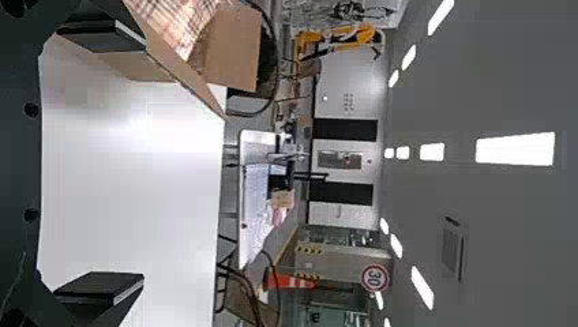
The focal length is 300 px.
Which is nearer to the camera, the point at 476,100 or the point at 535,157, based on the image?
the point at 535,157

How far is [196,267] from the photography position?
2.022 ft

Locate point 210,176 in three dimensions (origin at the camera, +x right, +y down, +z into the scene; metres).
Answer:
(-0.176, 0.031, 0.660)

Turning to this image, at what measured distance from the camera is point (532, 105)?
8.585 ft

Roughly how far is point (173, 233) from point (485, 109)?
3.94 m

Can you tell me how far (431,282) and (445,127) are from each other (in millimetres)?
2564

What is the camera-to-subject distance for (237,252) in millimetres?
1223

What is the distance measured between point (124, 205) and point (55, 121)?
14.5 cm

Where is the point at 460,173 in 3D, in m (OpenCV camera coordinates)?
(2.346, 0.156, 4.030)

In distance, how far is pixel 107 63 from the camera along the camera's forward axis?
1.184 ft

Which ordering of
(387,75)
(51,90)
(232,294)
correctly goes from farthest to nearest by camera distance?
(387,75), (232,294), (51,90)

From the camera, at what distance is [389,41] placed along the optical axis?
9645mm

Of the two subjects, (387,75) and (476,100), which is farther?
(387,75)

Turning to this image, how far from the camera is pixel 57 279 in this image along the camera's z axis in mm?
312

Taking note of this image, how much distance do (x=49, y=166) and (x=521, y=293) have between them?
3.43 metres

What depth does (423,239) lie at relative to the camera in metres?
5.41

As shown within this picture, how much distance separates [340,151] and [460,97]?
19.490ft

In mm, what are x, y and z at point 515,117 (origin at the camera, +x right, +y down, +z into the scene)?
(2207, -435, 2845)

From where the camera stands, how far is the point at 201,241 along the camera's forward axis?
0.63 m

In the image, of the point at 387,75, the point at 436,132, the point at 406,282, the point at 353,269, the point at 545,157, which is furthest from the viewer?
the point at 387,75

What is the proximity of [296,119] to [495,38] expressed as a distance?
10.988 feet

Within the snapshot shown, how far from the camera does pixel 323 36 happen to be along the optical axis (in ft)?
19.10

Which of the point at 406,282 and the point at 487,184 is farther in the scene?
the point at 406,282
